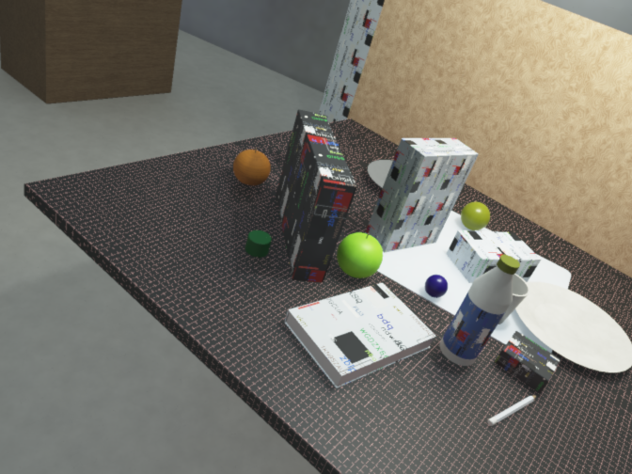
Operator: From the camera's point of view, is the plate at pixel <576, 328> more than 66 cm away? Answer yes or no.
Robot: yes
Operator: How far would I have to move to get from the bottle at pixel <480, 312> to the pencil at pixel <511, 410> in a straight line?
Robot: 14.9 cm
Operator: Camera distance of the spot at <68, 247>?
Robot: 181.1 cm
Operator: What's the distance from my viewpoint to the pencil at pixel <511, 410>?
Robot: 74.9 cm
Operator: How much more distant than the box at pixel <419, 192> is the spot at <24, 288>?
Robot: 65.5 cm
